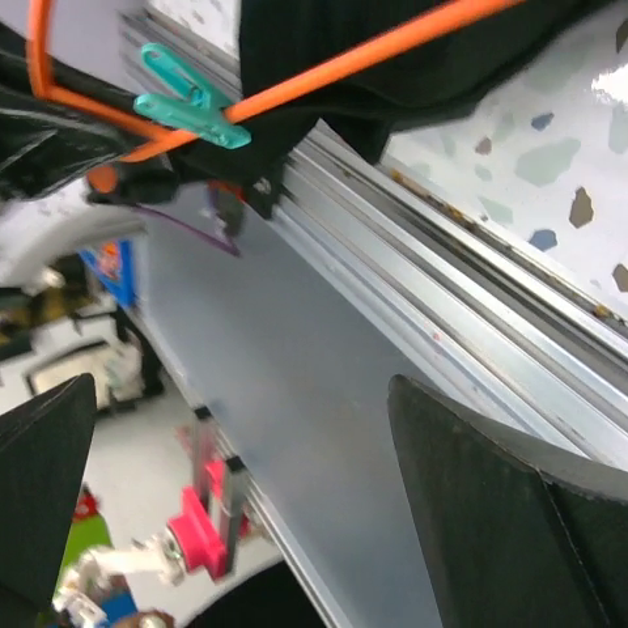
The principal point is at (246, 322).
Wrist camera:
Tell me where the orange bar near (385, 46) is, measured from the fingertips: x, y, z in millimeters, camera axes x right, y down, z forward.
47, -108, 18
Compute the offset of the teal clip from the fingertips (where they meet when closed) in the camera frame, x right, y down, z forward, in millimeters.
-18, -101, 56
